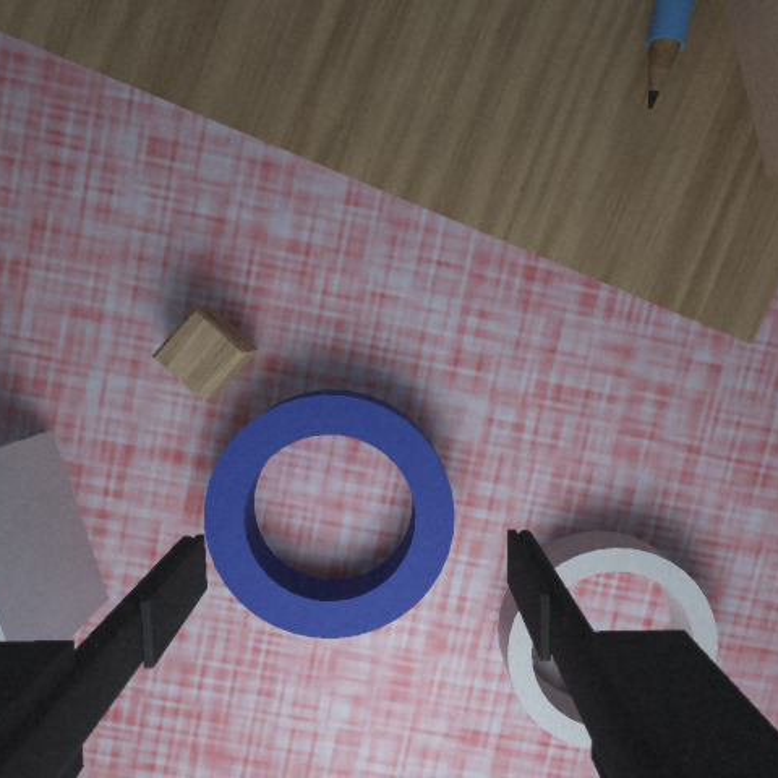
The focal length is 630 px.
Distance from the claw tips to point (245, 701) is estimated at 20.2 cm.
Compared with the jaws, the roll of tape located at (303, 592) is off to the left.
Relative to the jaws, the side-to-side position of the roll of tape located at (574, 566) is 9.1 cm to the right.
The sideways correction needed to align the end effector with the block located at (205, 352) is 7.0 cm to the left.
